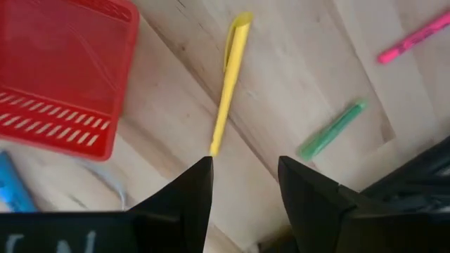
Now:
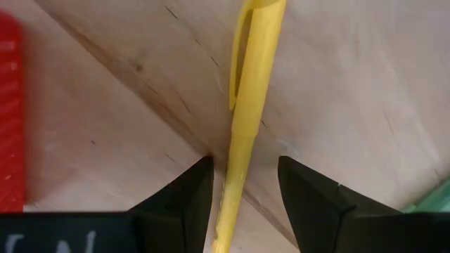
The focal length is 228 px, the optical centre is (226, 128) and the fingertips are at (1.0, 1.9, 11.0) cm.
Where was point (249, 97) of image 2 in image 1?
[233, 65]
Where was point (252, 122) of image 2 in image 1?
[234, 78]
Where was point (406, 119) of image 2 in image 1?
[310, 84]
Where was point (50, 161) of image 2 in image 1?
[134, 93]
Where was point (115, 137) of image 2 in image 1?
[168, 83]
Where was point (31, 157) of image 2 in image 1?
[126, 90]
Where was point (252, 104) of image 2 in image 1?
[234, 69]
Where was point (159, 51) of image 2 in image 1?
[193, 42]
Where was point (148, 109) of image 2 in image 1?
[185, 70]
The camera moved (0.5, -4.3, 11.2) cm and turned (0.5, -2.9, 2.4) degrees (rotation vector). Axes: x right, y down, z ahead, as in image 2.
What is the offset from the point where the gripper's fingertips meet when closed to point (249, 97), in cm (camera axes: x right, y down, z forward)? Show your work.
In image 1: (233, 65)
Lens distortion: small
With the camera's turn undone = (233, 65) rotated by (-0.5, 2.9, -2.4) degrees = (242, 66)
Disparity in y = 66 − 97 = -31 px
Pixels from centre = 66 − 128 = -62 px
Depth = (focal length × move down − pixels from centre × move ahead) ÷ disparity = (228 × (-4.3) − (-62) × 11.2) ÷ (-31) = (-980.4 − (-694.4)) ÷ (-31) = -286 ÷ (-31) = 9.2 cm
Right of the camera = (x − centre x) × depth ÷ focal length = (249 − 226) × 9.2 ÷ 228 = 0.9 cm
Down from the camera = (y − centre y) × depth ÷ focal length = (97 − 128) × 9.2 ÷ 228 = -1.3 cm
Offset = (right, down, depth) − fingertips = (0.9, -1.3, 9.2) − (1.0, 1.9, 11.0) = (-0.1, -3.2, -1.8) cm
If I closed now, would that point be between the fingertips? no
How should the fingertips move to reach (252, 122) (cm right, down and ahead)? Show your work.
In image 1: (234, 78)
Lens distortion: small
With the camera's turn undone = (234, 78) rotated by (-0.5, 2.9, -2.4) degrees = (243, 79)
Disparity in y = 79 − 122 = -43 px
Pixels from centre = 79 − 128 = -49 px
Depth = (focal length × move down − pixels from centre × move ahead) ÷ disparity = (228 × (-4.3) − (-49) × 11.2) ÷ (-43) = (-980.4 − (-548.8)) ÷ (-43) = -431.6 ÷ (-43) = 10.0 cm
Right of the camera = (x − centre x) × depth ÷ focal length = (252 − 226) × 10.0 ÷ 228 = 1.1 cm
Down from the camera = (y − centre y) × depth ÷ focal length = (122 − 128) × 10.0 ÷ 228 = -0.3 cm
Offset = (right, down, depth) − fingertips = (1.1, -0.3, 10.0) − (1.0, 1.9, 11.0) = (0.1, -2.2, -1.0) cm
If I closed now, would that point be between the fingertips? no
